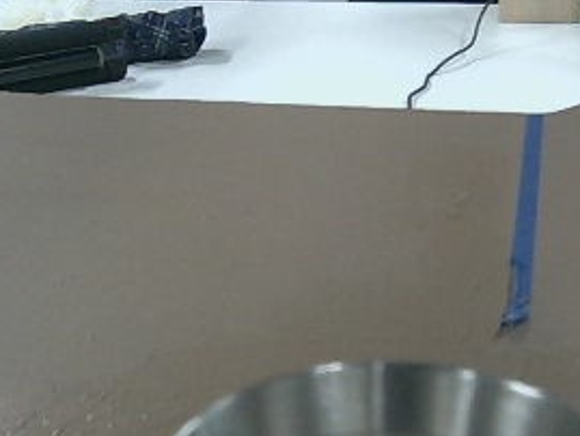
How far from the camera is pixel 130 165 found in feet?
1.88

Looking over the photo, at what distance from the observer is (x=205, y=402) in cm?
36.3

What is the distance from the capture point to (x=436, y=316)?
40.9 cm

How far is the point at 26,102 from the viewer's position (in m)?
0.68

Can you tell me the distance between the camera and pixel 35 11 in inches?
48.50

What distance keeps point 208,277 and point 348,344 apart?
0.277ft

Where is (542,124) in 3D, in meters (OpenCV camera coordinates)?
(0.150, -0.056, 0.597)

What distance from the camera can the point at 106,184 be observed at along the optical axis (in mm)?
548

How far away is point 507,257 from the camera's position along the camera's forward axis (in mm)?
451

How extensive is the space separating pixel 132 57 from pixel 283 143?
0.53 m

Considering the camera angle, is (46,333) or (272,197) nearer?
(46,333)

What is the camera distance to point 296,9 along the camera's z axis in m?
1.29

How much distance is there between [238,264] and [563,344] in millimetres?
150

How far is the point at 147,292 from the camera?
43.9 centimetres

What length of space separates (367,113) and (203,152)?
0.368 ft

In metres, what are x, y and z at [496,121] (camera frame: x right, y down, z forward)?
(0.125, -0.058, 0.607)

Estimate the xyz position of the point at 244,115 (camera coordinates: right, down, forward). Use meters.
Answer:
(-0.029, -0.065, 0.638)

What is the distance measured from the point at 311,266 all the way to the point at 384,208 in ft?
0.23

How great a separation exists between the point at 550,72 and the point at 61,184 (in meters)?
0.62
